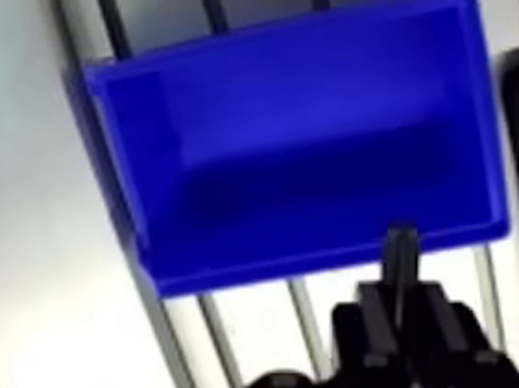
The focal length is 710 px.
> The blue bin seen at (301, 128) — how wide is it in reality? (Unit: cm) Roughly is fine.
10
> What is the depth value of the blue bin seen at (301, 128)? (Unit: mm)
343
